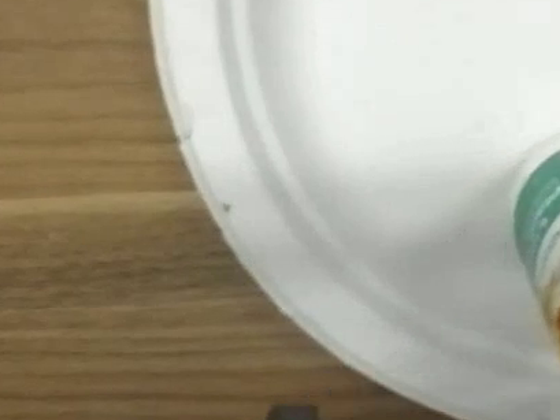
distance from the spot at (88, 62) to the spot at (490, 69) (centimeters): 10
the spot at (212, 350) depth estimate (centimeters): 28
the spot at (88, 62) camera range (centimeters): 26
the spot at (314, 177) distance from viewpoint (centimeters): 25
